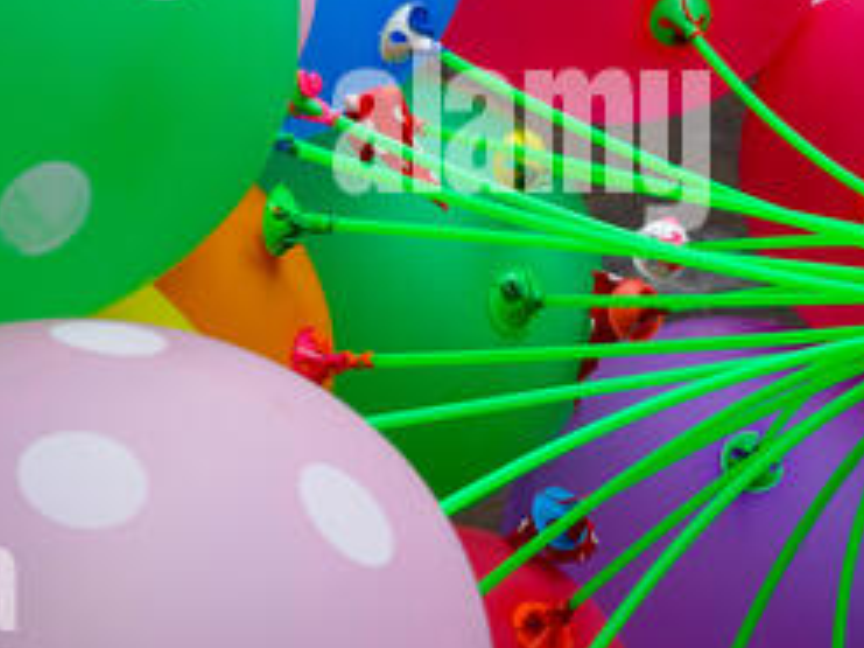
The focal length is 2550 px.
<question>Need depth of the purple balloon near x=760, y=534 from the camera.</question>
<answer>1.50 meters</answer>
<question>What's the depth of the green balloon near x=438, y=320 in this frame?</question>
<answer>1.51 meters</answer>
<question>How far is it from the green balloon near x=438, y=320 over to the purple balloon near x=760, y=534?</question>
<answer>0.23 meters</answer>
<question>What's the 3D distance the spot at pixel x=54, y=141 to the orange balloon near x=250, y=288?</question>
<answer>0.25 meters</answer>
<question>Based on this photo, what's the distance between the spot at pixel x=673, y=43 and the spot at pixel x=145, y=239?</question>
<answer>0.41 meters</answer>
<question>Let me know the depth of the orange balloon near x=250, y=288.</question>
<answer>1.38 meters</answer>
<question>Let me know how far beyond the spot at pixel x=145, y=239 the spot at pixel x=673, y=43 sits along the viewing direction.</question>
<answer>0.29 meters</answer>
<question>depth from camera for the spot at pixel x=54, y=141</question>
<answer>1.15 meters</answer>
